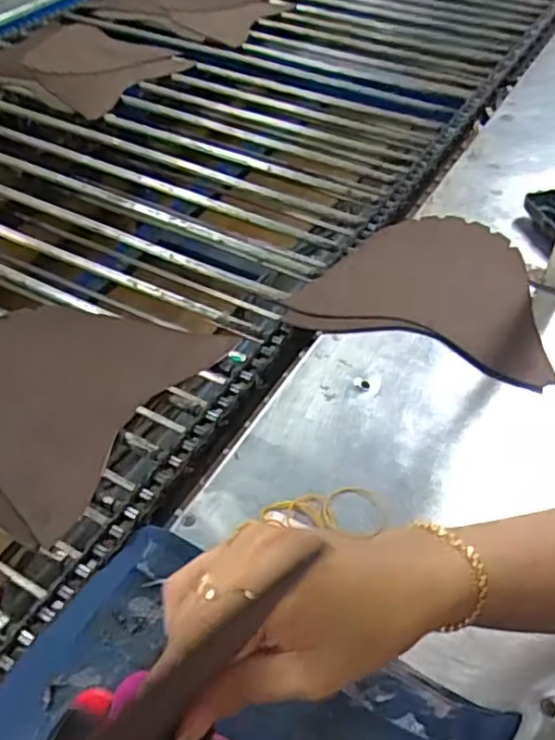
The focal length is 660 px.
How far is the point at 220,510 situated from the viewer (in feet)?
1.68

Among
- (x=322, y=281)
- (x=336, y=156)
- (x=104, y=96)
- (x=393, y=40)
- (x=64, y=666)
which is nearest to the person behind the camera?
(x=64, y=666)

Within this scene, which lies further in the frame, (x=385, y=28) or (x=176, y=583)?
(x=385, y=28)

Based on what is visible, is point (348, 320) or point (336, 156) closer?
point (348, 320)

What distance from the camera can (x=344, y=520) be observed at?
0.50 metres

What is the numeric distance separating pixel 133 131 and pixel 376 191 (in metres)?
0.37

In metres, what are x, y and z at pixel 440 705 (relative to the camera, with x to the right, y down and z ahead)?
(0.101, 0.206, 0.403)

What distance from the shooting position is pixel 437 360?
61.3cm

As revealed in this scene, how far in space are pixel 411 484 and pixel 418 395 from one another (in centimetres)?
8.8

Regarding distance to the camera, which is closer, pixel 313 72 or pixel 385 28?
pixel 313 72

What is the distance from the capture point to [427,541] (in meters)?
0.31

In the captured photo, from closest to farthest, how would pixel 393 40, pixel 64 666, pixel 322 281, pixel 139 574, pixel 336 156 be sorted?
pixel 64 666 < pixel 139 574 < pixel 322 281 < pixel 336 156 < pixel 393 40

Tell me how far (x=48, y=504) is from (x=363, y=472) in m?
0.25

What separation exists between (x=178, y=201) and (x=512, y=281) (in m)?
0.42

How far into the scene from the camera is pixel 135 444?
1.873 feet

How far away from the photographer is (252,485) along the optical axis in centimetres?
52.4

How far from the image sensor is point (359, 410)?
1.884ft

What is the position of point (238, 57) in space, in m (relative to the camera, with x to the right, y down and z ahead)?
(-0.067, -0.531, 1.129)

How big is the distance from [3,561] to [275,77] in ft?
2.93

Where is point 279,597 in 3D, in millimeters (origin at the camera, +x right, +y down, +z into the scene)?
(1, 79, 229)

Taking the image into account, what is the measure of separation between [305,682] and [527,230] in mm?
642

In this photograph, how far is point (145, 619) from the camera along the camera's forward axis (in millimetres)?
445

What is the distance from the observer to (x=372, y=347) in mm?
629
